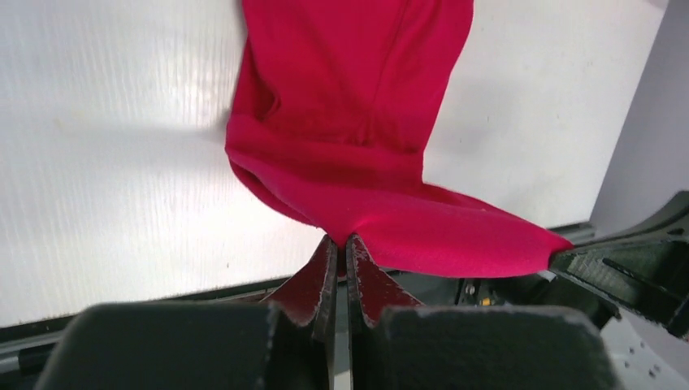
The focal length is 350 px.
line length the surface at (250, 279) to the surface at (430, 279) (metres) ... 0.25
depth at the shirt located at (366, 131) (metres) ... 0.32
